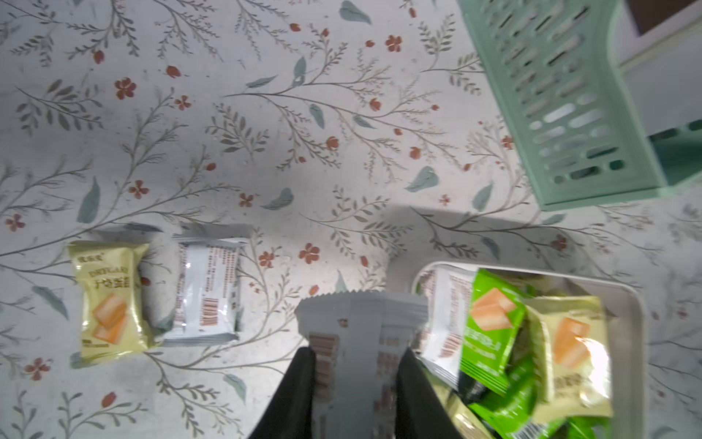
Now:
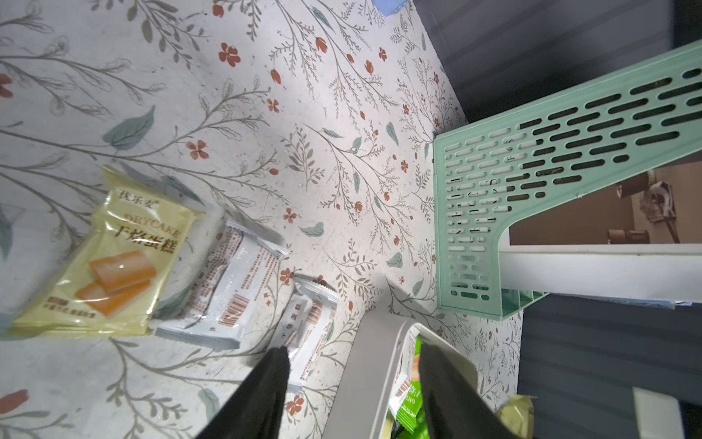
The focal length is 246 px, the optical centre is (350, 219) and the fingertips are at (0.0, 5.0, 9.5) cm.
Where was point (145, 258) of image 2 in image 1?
[118, 297]
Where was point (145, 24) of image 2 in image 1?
[60, 118]
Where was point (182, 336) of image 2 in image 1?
[183, 341]
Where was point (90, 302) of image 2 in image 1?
[101, 337]
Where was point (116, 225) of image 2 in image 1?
[92, 281]
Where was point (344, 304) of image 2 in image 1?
[354, 262]
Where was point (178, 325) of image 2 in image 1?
[176, 333]
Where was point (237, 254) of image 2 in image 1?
[187, 265]
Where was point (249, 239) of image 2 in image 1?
[196, 245]
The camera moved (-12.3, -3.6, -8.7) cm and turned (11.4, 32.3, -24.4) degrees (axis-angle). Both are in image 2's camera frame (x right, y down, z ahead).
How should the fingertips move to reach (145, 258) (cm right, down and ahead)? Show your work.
Same point in image 1: (118, 297)
Lens distortion: small
Corrected for the turn = (118, 297) rotated by (-11.4, -32.3, 24.4) degrees = (-827, 162)
Parallax in x = -827 − 145 = -972 px
Pixels from centre = -827 − 350 = -1177 px
Depth = (focal length × move right − pixels from centre × move ahead) / parallax = (246 × (-12.3) − (-1177) × (-8.7)) / (-972) = (-3025.8 − 10239.9) / (-972) = -13265.7 / (-972) = 13.6 cm
Right of the camera ≈ -11.4 cm
Down from the camera ≈ 2.0 cm
Offset = (right, down, depth) − fingertips = (-11.4, 2.0, 13.6) − (0.0, 5.0, 9.5) = (-11.4, -3.0, 4.1) cm
Would the fingertips close on that exact spot? no
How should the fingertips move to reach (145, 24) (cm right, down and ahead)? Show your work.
Same point in image 1: (60, 118)
Lens distortion: small
Corrected for the turn = (60, 118) rotated by (-11.4, -32.3, 24.4) degrees = (-475, -297)
Parallax in x = -475 − 145 = -620 px
Pixels from centre = -475 − 350 = -825 px
Depth = (focal length × move right − pixels from centre × move ahead) / parallax = (246 × (-12.3) − (-825) × (-8.7)) / (-620) = (-3025.8 − 7177.5) / (-620) = -10203.3 / (-620) = 16.5 cm
Right of the camera ≈ -13.8 cm
Down from the camera ≈ -12.2 cm
Offset = (right, down, depth) − fingertips = (-13.8, -12.2, 16.5) − (0.0, 5.0, 9.5) = (-13.8, -17.2, 7.0) cm
Would the fingertips close on that exact spot? no
